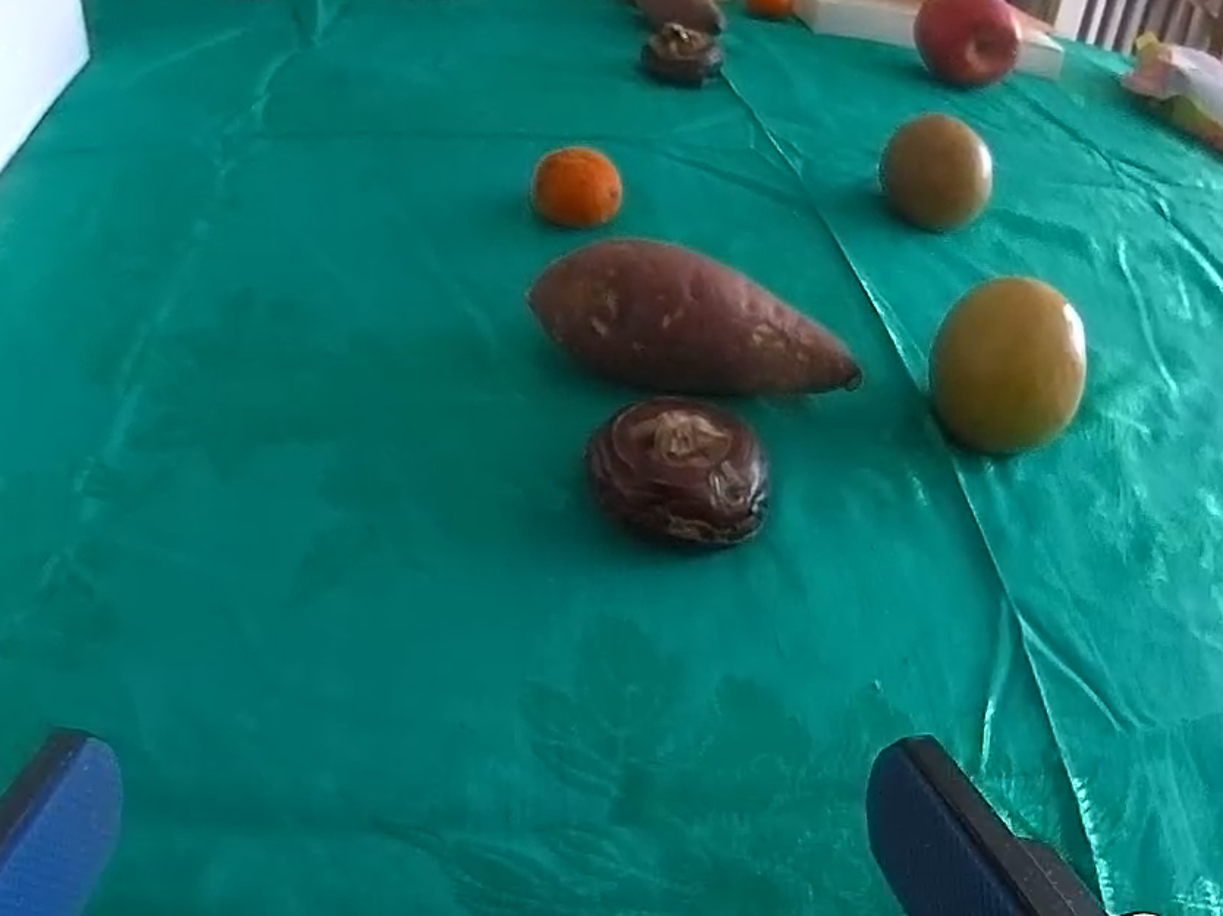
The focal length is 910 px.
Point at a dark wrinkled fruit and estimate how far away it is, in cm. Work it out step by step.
Location: (675, 468)
Edges: (586, 451), (768, 487)
Apparent span = sqrt((768 - 586)^2 + (487 - 451)^2) = 186 px
Physical span: about 4.4 cm
Depth = focal length * physical span / apparent span = 910 * 4.4 / 186 = 21.5 cm
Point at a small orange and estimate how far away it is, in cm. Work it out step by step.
Location: (577, 189)
Edges: (533, 187), (622, 187)
Apparent span = 622 - 533 = 89 px
Physical span: about 3.2 cm
Depth = focal length * physical span / apparent span = 910 * 3.2 / 89 = 32.7 cm
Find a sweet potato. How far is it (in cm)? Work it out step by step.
Location: (650, 315)
Edges: (535, 280), (858, 377)
Apparent span = sqrt((858 - 535)^2 + (377 - 280)^2) = 337 px
Physical span: about 9.4 cm
Depth = focal length * physical span / apparent span = 910 * 9.4 / 337 = 25.4 cm
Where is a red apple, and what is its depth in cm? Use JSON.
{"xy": [968, 31], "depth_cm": 43.3}
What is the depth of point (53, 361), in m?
0.259
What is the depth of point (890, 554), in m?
0.214
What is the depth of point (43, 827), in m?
0.088
